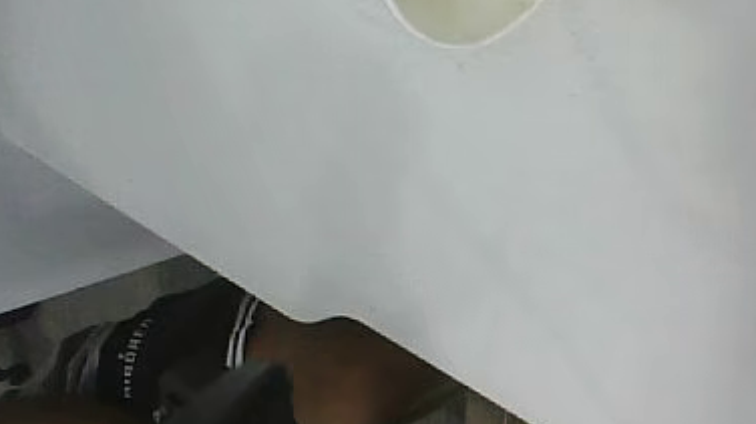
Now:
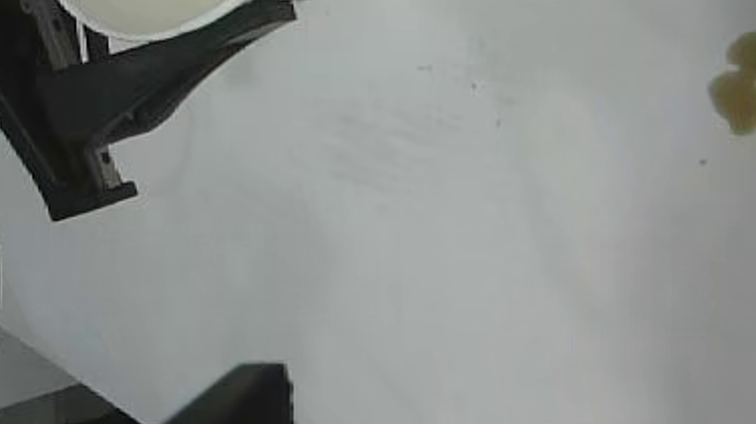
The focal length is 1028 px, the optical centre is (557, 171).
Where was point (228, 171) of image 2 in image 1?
[308, 32]
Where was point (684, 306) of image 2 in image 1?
out of view
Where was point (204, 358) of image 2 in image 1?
[295, 220]
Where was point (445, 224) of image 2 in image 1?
[528, 76]
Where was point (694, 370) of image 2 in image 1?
out of view
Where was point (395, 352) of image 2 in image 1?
[481, 209]
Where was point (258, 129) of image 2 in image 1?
out of view
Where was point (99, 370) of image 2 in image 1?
[196, 234]
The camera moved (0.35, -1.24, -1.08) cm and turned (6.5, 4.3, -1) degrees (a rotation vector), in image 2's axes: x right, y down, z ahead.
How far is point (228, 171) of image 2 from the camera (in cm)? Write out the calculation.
Match in image 1: (308, 32)
Lens distortion: small
Corrected for the turn = (308, 32) rotated by (-6.5, -4.3, 1) degrees = (229, 143)
Shift in y = 143 - 171 = -28 px
Pixels from centre = 143 - 171 = -28 px
Depth = (focal length * move down - pixels from centre * move ahead) / shift = (1028 * (-1.24) - (-28) * (-1.08)) / (-28) = (-1274.72 - 30.24) / (-28) = -1304.96 / (-28) = 46.6 cm
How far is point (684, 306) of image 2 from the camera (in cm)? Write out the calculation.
Match in image 1: out of view, so can't triangulate
Estimated depth: about 33.4 cm
